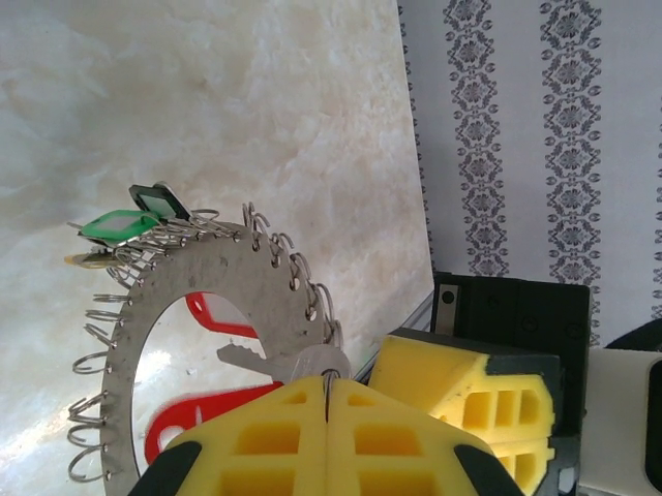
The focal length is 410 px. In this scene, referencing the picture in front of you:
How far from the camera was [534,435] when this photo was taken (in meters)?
0.126

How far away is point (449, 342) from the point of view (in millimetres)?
132

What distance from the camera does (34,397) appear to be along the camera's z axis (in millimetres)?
241

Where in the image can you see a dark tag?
(157, 198)

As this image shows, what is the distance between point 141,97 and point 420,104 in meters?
0.520

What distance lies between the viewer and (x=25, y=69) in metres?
0.234

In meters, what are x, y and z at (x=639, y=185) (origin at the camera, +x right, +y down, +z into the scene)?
(0.436, -0.091, 0.555)

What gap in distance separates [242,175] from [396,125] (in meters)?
0.309

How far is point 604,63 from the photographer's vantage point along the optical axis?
21.01 inches

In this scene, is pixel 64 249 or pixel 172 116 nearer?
pixel 64 249

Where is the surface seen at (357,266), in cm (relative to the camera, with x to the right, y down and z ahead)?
(4.2, 1.9, 51.7)

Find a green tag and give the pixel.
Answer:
[116, 223]

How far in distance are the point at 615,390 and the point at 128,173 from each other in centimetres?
29.6

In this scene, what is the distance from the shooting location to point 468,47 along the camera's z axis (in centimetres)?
62.0

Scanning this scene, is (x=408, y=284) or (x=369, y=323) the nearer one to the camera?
(x=369, y=323)

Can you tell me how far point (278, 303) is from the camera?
0.137 metres

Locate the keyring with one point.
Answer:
(222, 271)

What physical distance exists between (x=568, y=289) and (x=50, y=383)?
0.934 feet

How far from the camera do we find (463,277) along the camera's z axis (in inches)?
7.17

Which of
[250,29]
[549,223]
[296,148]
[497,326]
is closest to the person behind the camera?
[497,326]

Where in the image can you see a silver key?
(272,364)
